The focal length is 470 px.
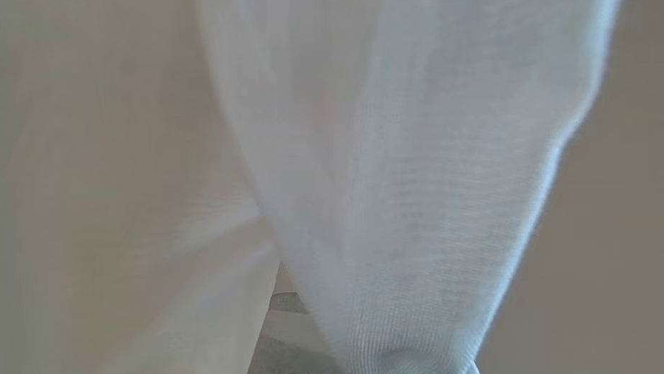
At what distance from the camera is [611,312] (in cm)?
20.7

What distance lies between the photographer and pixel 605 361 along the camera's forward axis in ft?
0.703

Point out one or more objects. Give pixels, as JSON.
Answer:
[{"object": "sheer white curtain", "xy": [400, 178]}]

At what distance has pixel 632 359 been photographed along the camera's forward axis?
0.210m

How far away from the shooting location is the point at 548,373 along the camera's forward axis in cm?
22.8

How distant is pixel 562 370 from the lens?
22.5 centimetres
